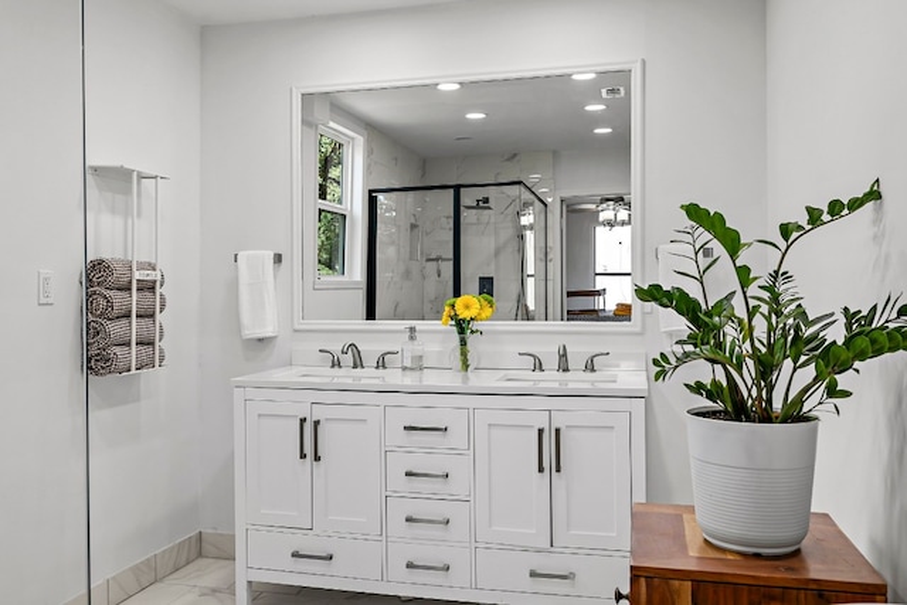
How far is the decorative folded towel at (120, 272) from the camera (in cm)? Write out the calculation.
Edges: (85, 273), (164, 277)
True size ~ 28.3 cm
Apparent size = sqrt((164 - 85)**2 + (277 - 273)**2) = 79 px
Focal length ~ 740 px
Distance from the camera = focal length * true size / apparent size = 740 * 28.3 / 79 = 265.1 cm
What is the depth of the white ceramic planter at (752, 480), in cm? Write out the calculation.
Edges: (752, 423), (752, 554)
True size ~ 22.1 cm
Apparent size = 554 - 423 = 131 px
Distance from the camera = focal length * true size / apparent size = 740 * 22.1 / 131 = 124.8 cm
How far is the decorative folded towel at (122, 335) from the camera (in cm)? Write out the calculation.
Edges: (87, 334), (163, 331)
True size ~ 27.5 cm
Apparent size = sqrt((163 - 87)**2 + (334 - 331)**2) = 76 px
Distance from the camera = focal length * true size / apparent size = 740 * 27.5 / 76 = 267.8 cm
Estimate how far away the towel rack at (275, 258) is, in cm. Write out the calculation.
Edges: (233, 258), (282, 258)
True size ~ 22.2 cm
Apparent size = 282 - 233 = 49 px
Distance from the camera = focal length * true size / apparent size = 740 * 22.2 / 49 = 335.3 cm
